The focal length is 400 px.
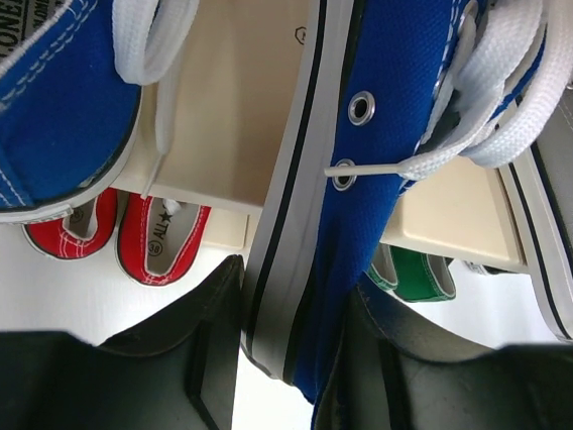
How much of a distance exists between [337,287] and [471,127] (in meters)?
0.053

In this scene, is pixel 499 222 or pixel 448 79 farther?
pixel 499 222

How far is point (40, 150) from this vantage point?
8.8 centimetres

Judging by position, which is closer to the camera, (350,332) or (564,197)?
(350,332)

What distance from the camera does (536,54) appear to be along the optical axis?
9.5 centimetres

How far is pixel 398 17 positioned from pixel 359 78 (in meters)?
0.016

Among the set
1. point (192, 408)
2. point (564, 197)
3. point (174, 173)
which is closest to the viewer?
point (192, 408)

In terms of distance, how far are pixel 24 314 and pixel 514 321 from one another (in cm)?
61.4

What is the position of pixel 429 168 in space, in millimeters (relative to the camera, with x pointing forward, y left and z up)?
(94, -34, 11)

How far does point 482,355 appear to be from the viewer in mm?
39

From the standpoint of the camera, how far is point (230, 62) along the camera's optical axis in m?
0.165

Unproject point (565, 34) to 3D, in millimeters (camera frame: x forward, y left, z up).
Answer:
(94, -67, 43)

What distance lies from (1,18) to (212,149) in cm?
7.7

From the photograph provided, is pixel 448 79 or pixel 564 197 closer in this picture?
pixel 448 79

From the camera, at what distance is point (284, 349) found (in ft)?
0.390

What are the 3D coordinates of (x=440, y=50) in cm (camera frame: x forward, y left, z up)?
(8.9, -3.5, 3.7)

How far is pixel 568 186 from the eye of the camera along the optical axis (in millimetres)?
218

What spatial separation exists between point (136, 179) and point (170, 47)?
5.4 centimetres

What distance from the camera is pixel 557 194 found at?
0.218 meters

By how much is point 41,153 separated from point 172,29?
0.045m

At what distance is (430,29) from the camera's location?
3.49 inches

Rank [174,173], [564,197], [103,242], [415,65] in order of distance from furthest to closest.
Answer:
1. [103,242]
2. [564,197]
3. [174,173]
4. [415,65]

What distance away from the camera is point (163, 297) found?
0.368m
